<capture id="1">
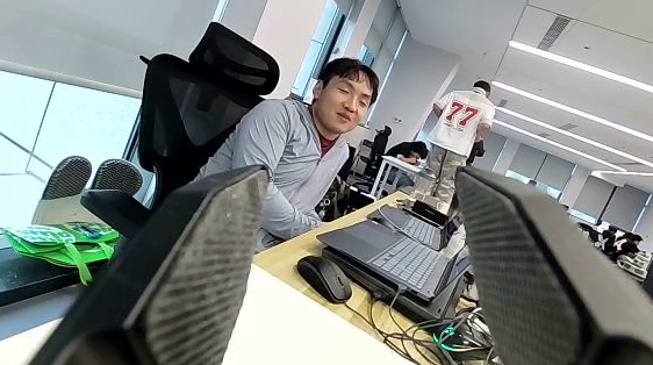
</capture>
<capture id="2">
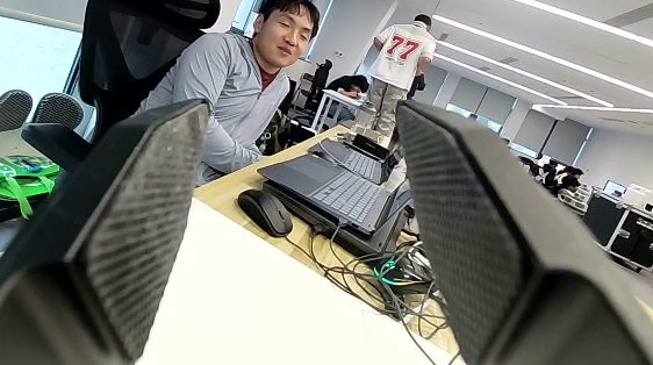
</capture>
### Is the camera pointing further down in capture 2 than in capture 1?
Yes.

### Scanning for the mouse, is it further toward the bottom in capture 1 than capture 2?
Yes.

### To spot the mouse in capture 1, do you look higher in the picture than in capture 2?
No.

